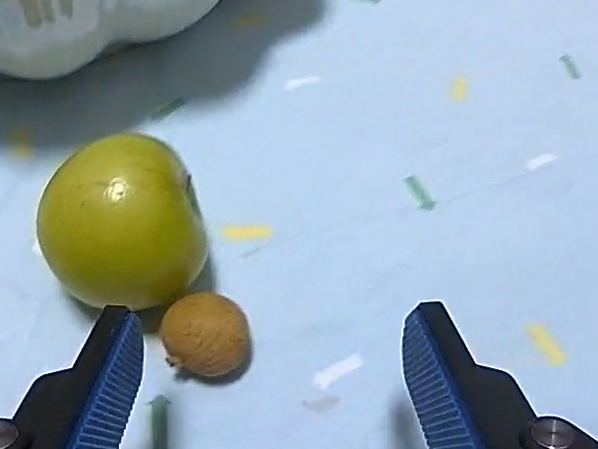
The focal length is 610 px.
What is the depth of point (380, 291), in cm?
17.4
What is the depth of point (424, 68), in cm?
24.6
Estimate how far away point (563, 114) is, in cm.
22.7
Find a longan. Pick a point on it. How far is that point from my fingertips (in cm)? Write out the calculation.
Where the fingertips would meet: at (276, 326), depth ~ 12.9 cm
Longan: at (204, 335), depth ~ 14.7 cm
Forward = object depth - fingertip depth = 14.7 - 12.9 = 1.8 cm
Right of the fingertips ~ -1.8 cm
Down from the fingertips ~ 0.8 cm
Straight-line distance = sqrt(forward**2 + right**2 + down**2) = sqrt(1.8**2 + (-1.8)**2 + 0.8**2) = 2.7 cm
